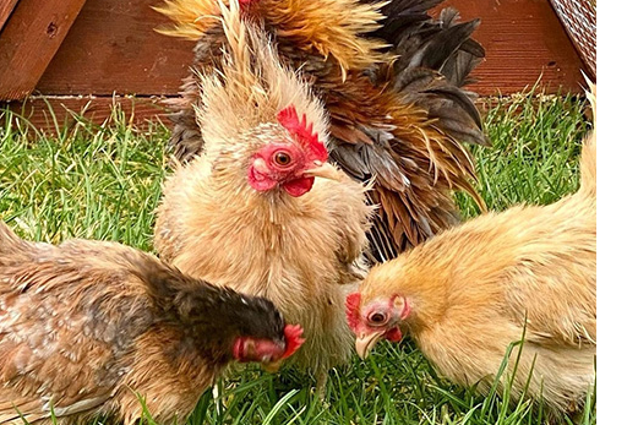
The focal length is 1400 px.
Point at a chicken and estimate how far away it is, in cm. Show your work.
Position in the image: (267, 196)
Opposite edges: (223, 5), (322, 387)
Apparent size = √((322 − 223)² + (387 − 5)²) = 395 px
True size ≈ 26.0 cm
Distance = focal length × true size / apparent size = 1400 × 26.0 / 395 = 92.2 cm
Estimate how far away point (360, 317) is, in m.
0.893
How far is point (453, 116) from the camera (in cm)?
106.5
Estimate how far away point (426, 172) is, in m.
1.046
